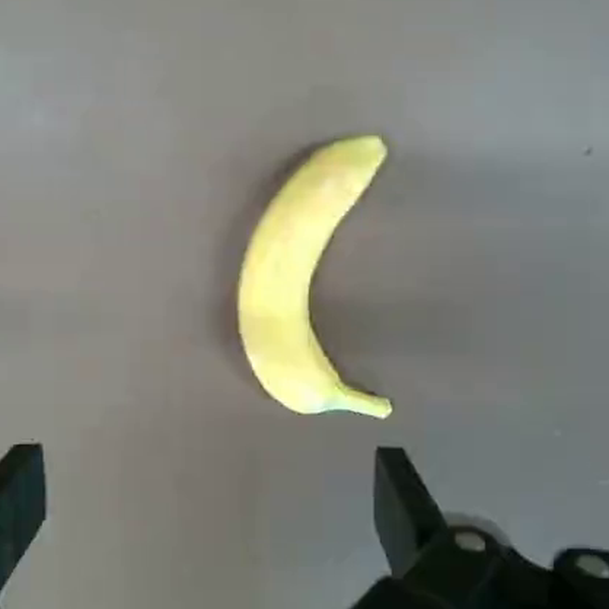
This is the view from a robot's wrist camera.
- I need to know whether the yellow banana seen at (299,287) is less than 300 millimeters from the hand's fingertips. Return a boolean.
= True
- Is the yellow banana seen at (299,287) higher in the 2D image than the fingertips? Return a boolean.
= True
